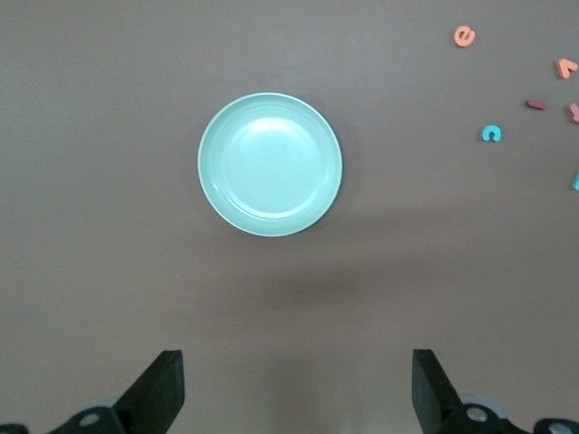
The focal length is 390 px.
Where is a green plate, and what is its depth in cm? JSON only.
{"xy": [270, 164], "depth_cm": 54.8}
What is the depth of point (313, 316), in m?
0.600
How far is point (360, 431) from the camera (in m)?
0.641
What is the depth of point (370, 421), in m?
0.637
